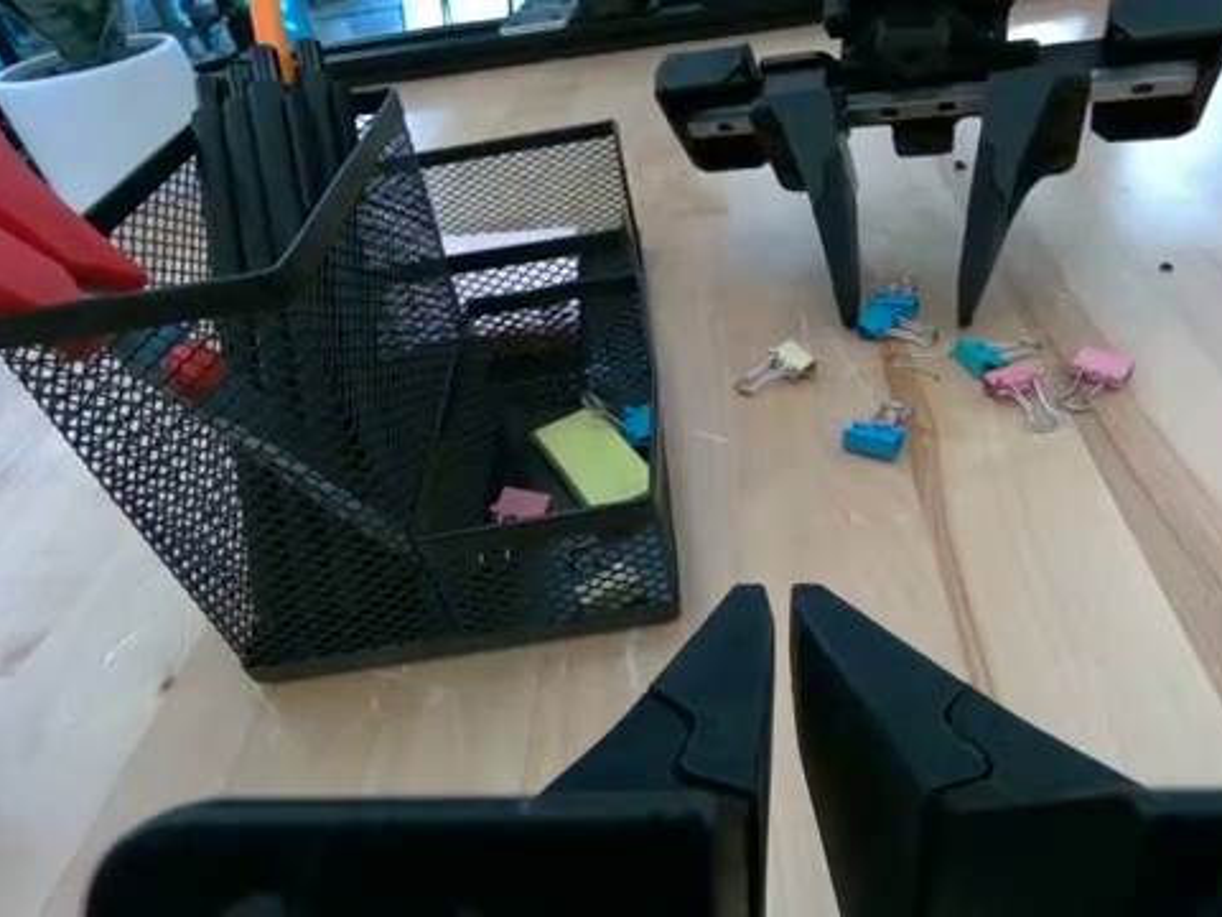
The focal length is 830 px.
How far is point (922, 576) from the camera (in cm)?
19.2
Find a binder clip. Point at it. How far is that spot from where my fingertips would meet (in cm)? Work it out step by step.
Where the fingertips would meet: at (770, 611), depth: about 11.0 cm
Binder clip: at (793, 365), depth: about 25.9 cm
Forward = object depth - fingertip depth = 25.9 - 11.0 = 14.9 cm
Right of the fingertips: about 2.1 cm
Down from the fingertips: about -5.1 cm
Straight-line distance = sqrt(forward^2 + right^2 + down^2) = sqrt(14.9^2 + 2.1^2 + (-5.1)^2) = 15.9 cm
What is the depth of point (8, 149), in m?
0.139
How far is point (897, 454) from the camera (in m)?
0.225
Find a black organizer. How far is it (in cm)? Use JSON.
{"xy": [306, 472], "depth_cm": 16.6}
